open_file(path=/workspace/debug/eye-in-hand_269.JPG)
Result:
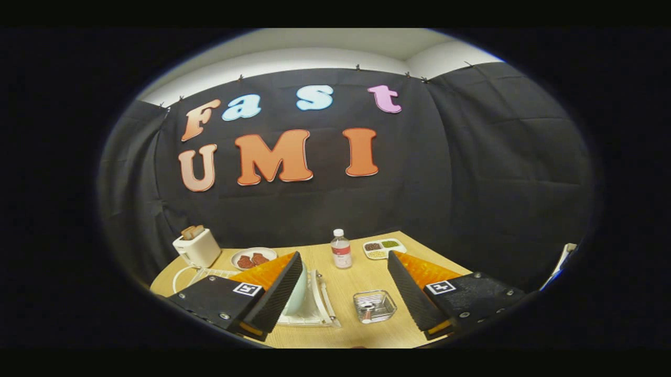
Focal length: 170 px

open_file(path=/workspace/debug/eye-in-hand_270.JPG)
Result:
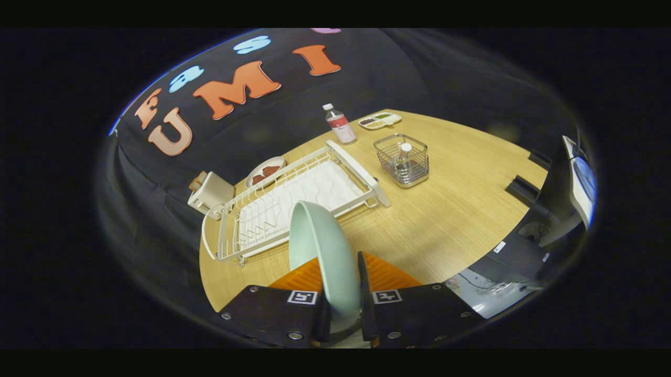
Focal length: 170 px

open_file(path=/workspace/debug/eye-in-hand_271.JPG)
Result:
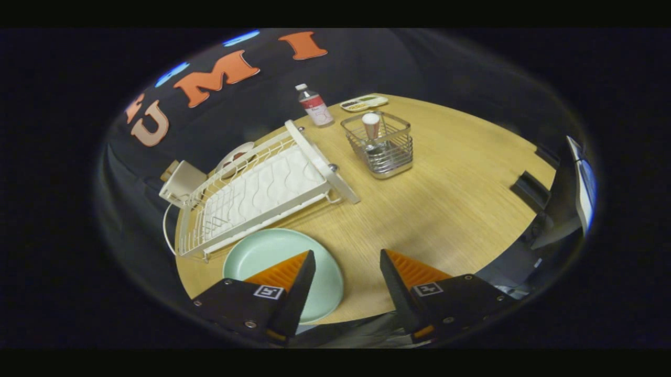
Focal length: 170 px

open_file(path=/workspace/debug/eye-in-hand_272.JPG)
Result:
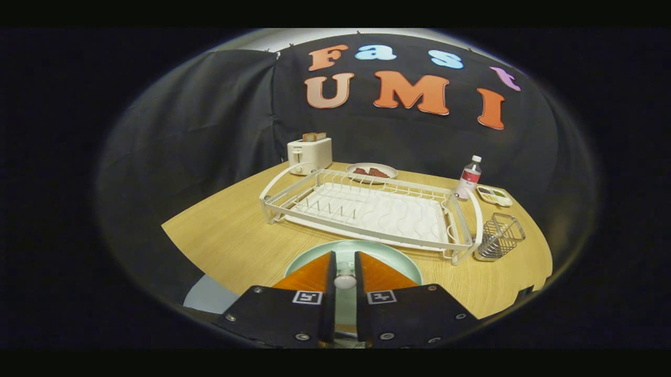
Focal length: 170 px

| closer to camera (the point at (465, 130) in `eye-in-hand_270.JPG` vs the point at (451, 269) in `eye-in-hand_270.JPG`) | The point at (451, 269) in `eye-in-hand_270.JPG` |
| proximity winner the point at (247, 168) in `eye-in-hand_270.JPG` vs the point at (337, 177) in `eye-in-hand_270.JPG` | The point at (337, 177) in `eye-in-hand_270.JPG` |
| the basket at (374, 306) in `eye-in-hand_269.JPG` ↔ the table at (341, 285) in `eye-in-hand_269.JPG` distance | 15.6 cm |
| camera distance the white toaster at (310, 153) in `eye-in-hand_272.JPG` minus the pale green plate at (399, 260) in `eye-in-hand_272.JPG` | 34.6 cm |
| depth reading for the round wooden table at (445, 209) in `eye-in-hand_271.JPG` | 21.4 cm |
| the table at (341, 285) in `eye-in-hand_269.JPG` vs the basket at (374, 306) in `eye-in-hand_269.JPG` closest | The basket |
